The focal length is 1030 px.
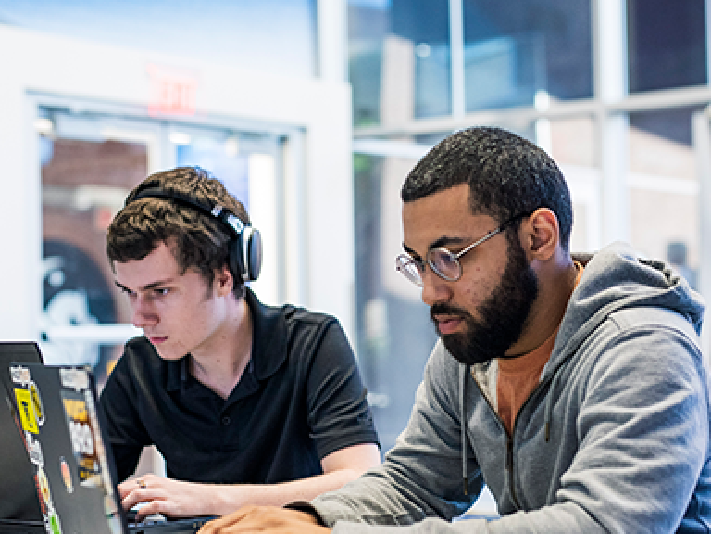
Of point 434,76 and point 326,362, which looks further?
point 434,76

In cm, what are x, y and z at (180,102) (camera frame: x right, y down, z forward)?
(-73, -68, 430)

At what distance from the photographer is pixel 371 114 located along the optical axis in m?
5.54

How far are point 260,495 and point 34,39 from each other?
267 cm

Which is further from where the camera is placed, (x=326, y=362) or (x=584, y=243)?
(x=584, y=243)

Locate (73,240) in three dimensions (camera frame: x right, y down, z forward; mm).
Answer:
(-1143, -108, 4174)

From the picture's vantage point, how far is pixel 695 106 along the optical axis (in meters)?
4.61

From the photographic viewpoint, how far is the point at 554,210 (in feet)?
4.91

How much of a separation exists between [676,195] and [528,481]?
3.49m

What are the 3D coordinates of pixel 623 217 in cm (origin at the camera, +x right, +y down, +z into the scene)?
(125, -23, 484)

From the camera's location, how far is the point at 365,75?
5.59 meters

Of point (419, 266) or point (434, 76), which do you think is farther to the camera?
point (434, 76)

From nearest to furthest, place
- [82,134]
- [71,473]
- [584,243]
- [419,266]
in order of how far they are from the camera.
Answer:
[71,473] → [419,266] → [82,134] → [584,243]

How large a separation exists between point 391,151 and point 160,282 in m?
3.63

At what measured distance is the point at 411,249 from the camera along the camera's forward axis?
1.44 metres

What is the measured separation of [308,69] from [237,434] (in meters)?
3.82

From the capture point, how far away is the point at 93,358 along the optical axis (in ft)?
13.6

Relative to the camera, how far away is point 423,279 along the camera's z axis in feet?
4.80

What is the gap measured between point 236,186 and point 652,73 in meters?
1.98

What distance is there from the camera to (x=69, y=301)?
4.14m

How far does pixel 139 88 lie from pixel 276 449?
8.37 feet

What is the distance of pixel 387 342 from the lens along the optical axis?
216 inches

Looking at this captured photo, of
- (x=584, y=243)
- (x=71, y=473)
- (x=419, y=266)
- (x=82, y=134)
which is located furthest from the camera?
(x=584, y=243)
